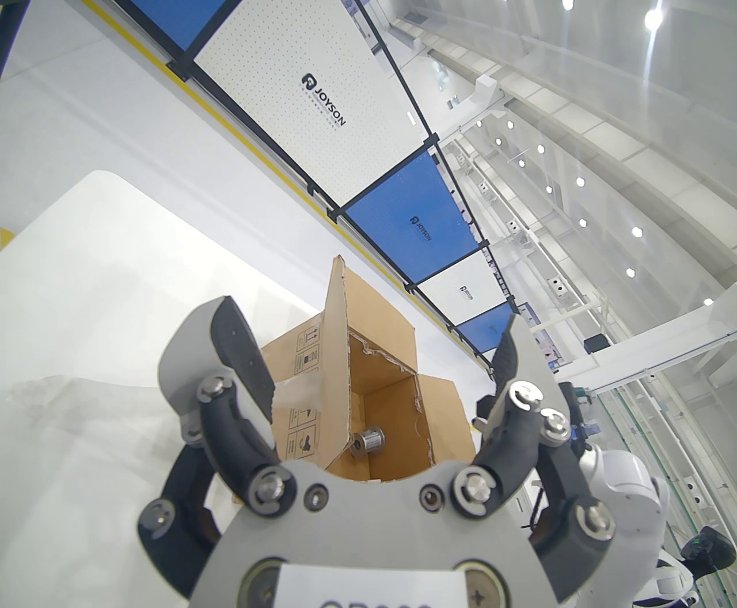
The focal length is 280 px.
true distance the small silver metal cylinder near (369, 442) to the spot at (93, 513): 16.4 inches
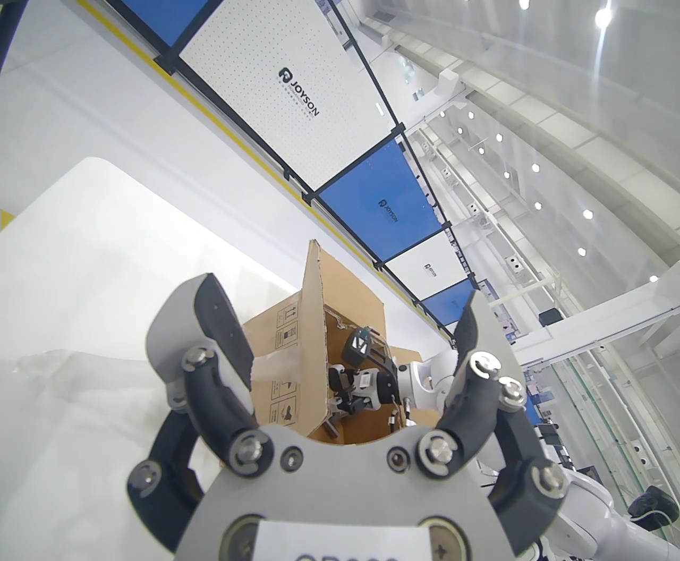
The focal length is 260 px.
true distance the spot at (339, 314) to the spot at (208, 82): 89.5 inches
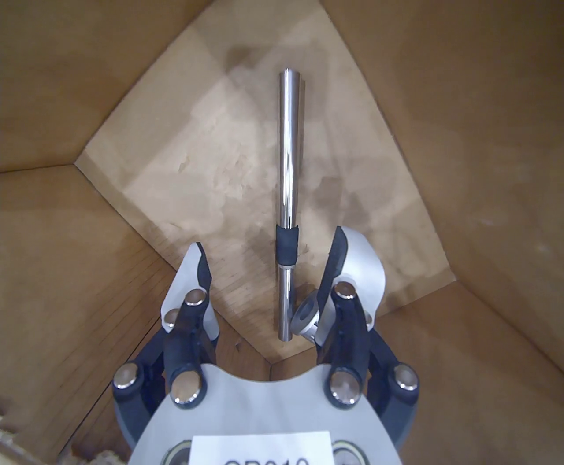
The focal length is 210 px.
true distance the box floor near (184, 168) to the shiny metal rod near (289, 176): 3.5 inches
